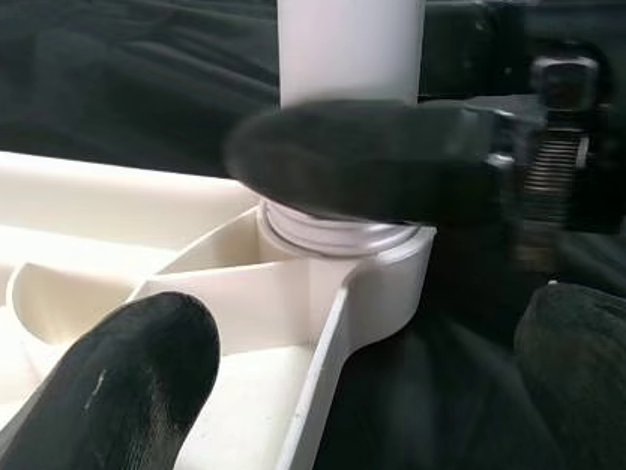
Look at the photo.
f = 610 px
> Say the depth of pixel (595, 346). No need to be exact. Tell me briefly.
8 cm, roughly.
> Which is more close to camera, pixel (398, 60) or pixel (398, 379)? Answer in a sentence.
The closer one is pixel (398, 60).
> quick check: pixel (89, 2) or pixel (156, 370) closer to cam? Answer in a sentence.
Pixel (156, 370) is in front.
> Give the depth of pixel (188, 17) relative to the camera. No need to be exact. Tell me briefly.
41 cm or so.
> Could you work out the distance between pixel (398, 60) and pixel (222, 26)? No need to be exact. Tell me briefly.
Just about 27 cm.
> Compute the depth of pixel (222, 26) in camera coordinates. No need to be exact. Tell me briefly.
40 cm.
